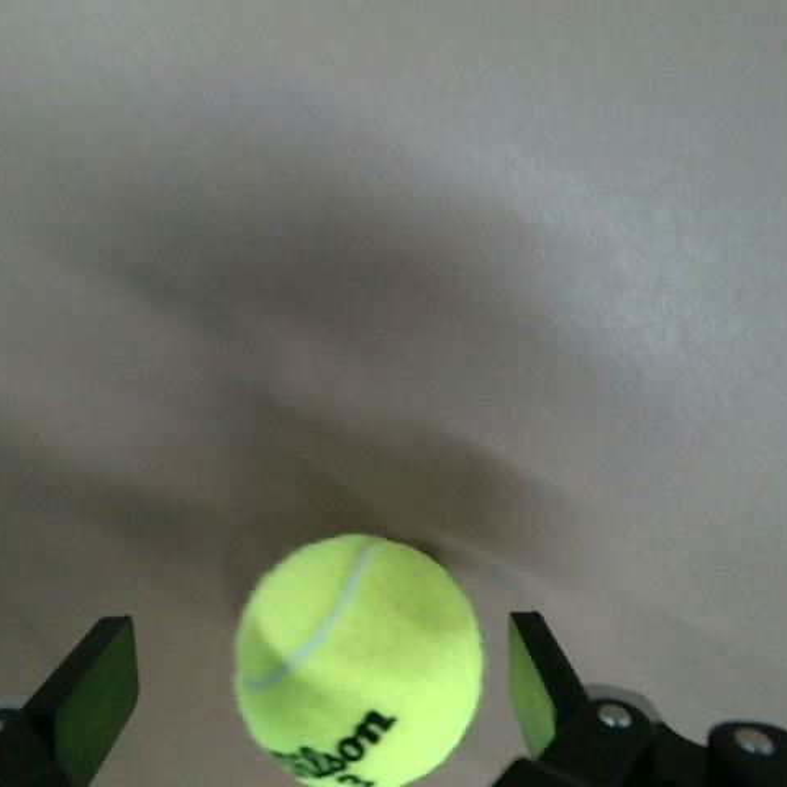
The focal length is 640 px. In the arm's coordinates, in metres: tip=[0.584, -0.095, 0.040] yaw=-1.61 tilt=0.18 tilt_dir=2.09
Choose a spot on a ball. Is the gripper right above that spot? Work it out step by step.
Ball: at (361, 658)
Going straight down, the gripper lands at: (322, 627)
Error right in the image ≈ 0.011 m
Error up in the image ≈ -0.003 m
Image right, in the arm's axes = (cos(yaw), sin(yaw)) = (cos(-1.61), sin(-1.61)) = (-0.039, -0.999)
Image up, in the arm's axes = (-sin(yaw), cos(yaw)) = (0.999, -0.039)
Move = error right × image right + error up × image up = 0.011 × (-0.039, -0.999) + (-0.003) × (0.999, -0.039) = (-0.003, -0.011) m
New position = tip + move = (0.584, -0.095) + (-0.003, -0.011) = (0.581, -0.106) m
Length of the move = √((-0.003)² + (-0.011)²) = 0.011 m
Lined up (within 0.02 m)? 0.011 < 0.02, so yes
